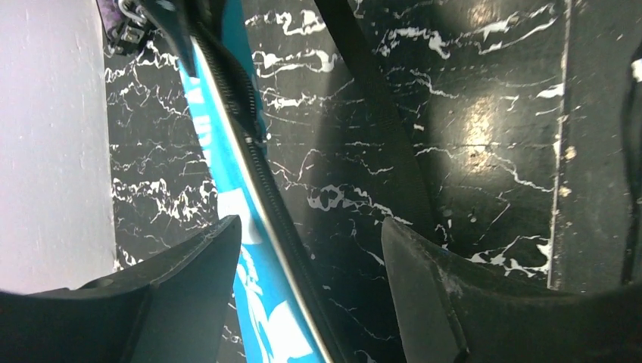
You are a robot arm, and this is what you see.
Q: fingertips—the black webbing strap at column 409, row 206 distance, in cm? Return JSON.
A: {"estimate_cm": 14.1}
